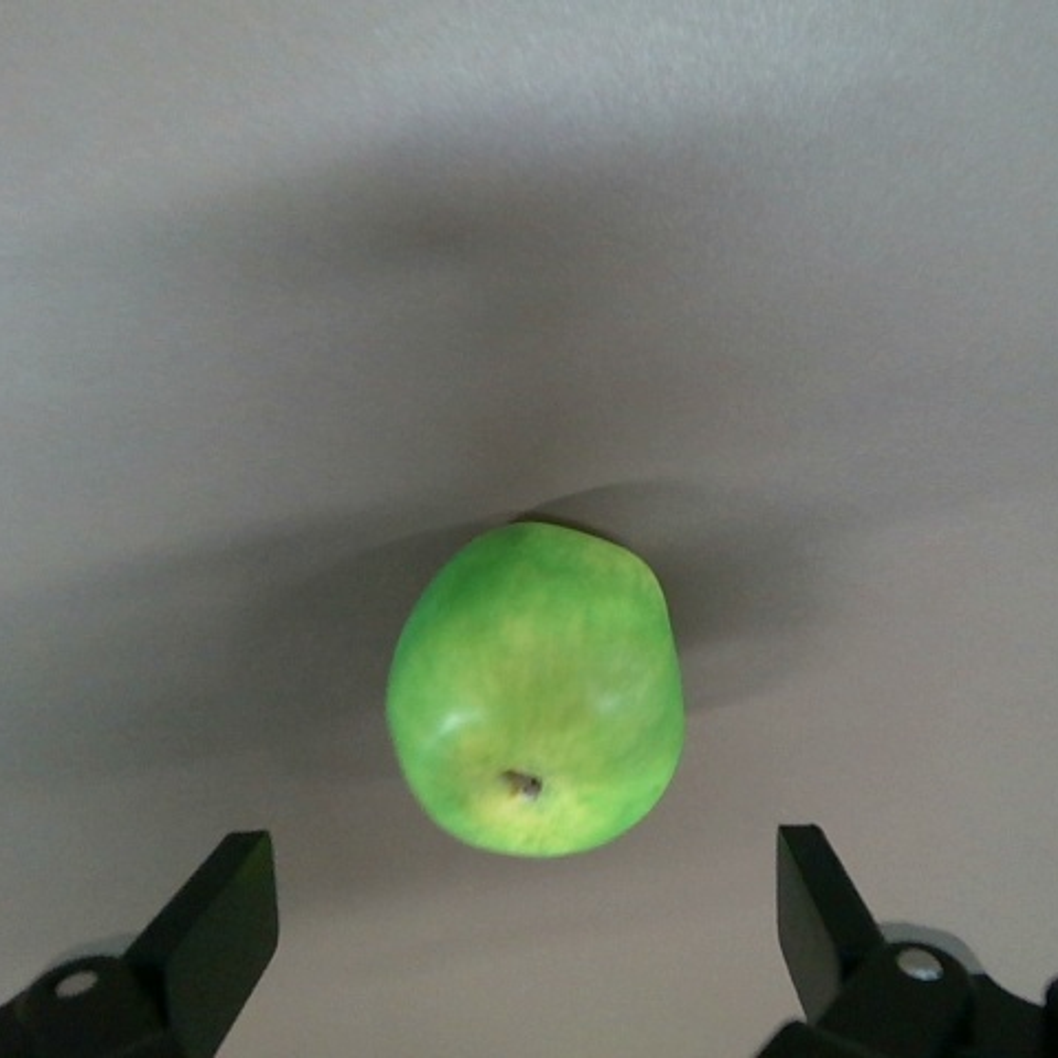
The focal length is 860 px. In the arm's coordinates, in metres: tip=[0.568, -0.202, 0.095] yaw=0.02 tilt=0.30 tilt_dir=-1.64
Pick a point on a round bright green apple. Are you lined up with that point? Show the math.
Round bright green apple: pixel (536, 715)
Where the gripper would land: (538, 724)
Error right in the image ≈ 0.000 m
Error up in the image ≈ 0.002 m
Image right, in the arm's axes = (cos(yaw), sin(yaw)) = (cos(0.02), sin(0.02)) = (1.000, 0.020)
Image up, in the arm's axes = (-sin(yaw), cos(yaw)) = (-0.020, 1.000)
Move = error right × image right + error up × image up = 0.000 × (1.000, 0.020) + 0.002 × (-0.020, 1.000) = (0.000, 0.002) m
Goal = tip + move = (0.568, -0.202) + (0.000, 0.002) = (0.568, -0.200) m
Distance to move = √(0.000² + 0.002²) = 0.002 m
Lined up (within 0.02 m)? 0.002 < 0.02, so yes
